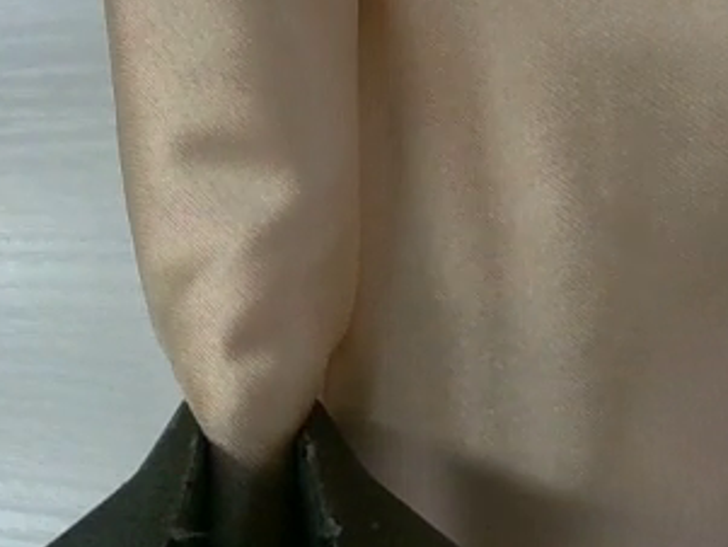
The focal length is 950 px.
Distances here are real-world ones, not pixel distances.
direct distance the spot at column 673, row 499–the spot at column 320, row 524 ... 2.2 in
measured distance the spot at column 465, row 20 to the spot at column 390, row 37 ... 0.4 in
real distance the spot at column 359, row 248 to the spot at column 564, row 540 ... 2.0 in
